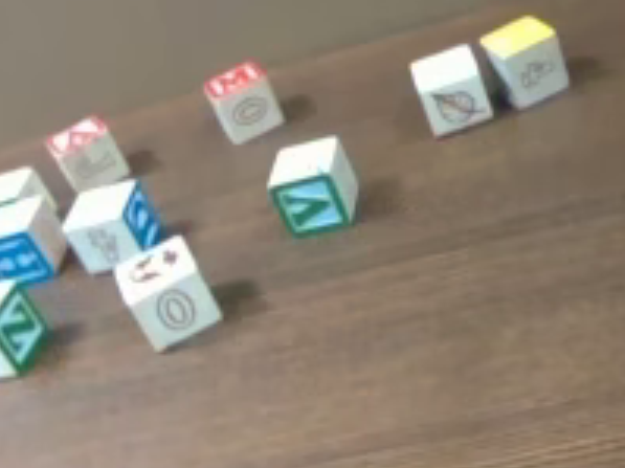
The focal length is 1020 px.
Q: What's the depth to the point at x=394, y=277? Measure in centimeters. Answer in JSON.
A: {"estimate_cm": 41.2}
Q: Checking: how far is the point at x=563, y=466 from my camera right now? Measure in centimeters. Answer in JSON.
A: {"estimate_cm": 30.4}
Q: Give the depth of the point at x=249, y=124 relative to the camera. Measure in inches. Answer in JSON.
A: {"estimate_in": 22.0}
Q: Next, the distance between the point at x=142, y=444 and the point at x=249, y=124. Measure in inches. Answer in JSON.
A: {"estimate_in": 8.6}
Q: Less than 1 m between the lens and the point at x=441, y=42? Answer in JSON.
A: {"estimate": true}
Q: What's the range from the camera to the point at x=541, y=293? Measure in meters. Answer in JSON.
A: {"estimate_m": 0.368}
